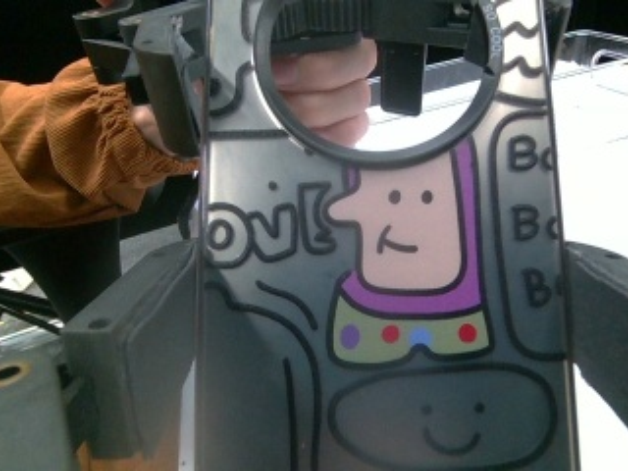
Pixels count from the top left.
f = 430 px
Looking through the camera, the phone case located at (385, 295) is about 8 centimetres away.
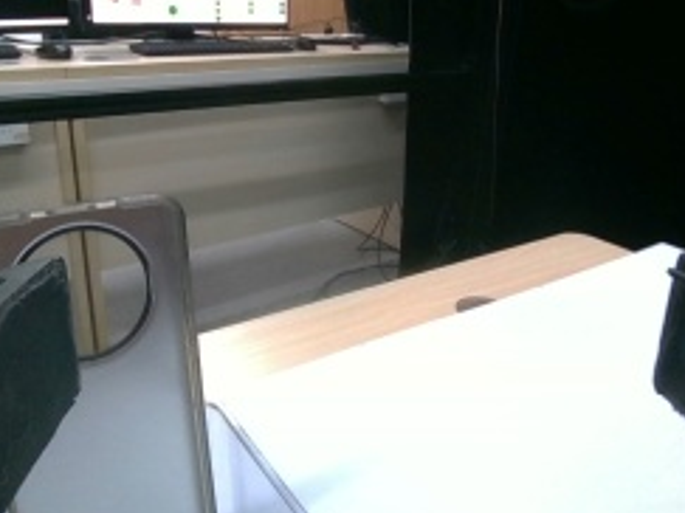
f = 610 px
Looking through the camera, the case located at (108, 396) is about 23 centimetres away.
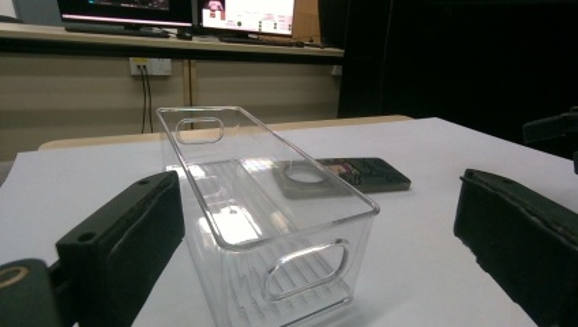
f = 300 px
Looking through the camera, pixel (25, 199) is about 28 centimetres away.
